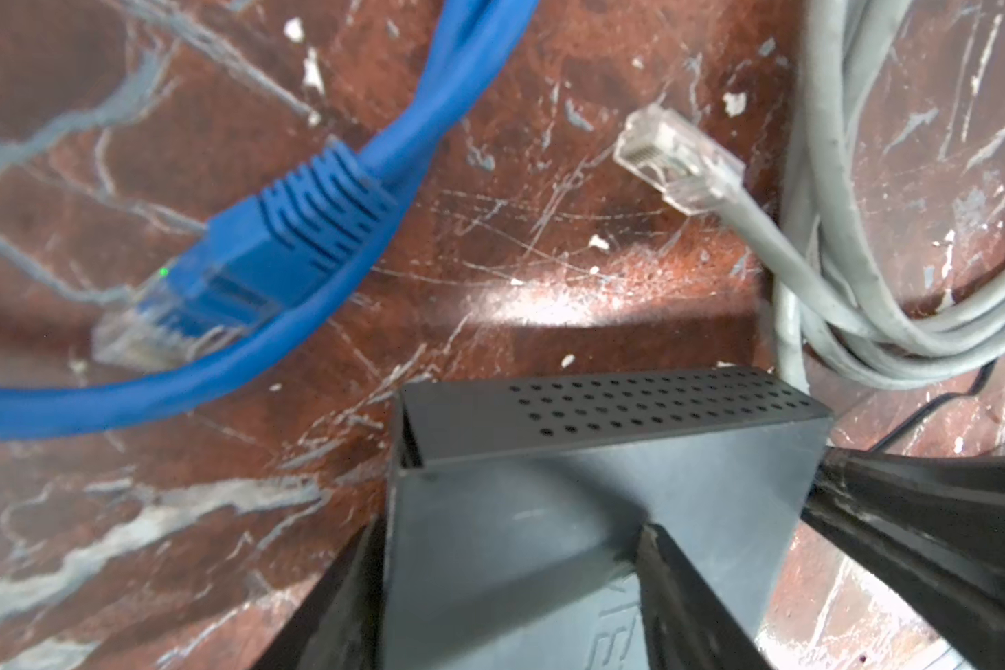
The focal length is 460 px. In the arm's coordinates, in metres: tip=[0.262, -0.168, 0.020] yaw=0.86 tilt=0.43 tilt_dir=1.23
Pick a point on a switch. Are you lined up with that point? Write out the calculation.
Switch: at (614, 479)
Where the gripper would land: (509, 556)
Offset right in the image ≈ 0.016 m
Offset up in the image ≈ 0.021 m
Image right, in the arm's axes = (cos(yaw), sin(yaw)) = (cos(0.86), sin(0.86)) = (0.652, 0.758)
Image up, in the arm's axes = (-sin(yaw), cos(yaw)) = (-0.758, 0.652)
Move = offset right × image right + offset up × image up = 0.016 × (0.652, 0.758) + 0.021 × (-0.758, 0.652) = (-0.005, 0.026) m
Target = tip + move = (0.262, -0.168) + (-0.005, 0.026) = (0.257, -0.142) m
Length of the move = √((-0.005)² + 0.026²) = 0.026 m
Lined up (within 0.02 m)? 0.026 ≥ 0.02, so no
